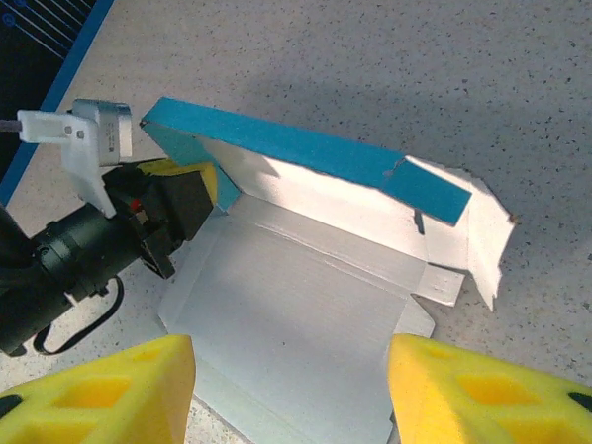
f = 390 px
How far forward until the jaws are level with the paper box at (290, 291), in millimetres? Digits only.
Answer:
198
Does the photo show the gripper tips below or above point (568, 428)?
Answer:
above
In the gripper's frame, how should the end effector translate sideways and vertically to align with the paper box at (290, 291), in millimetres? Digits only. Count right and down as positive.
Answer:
(3, 135)
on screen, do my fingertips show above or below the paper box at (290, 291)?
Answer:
below
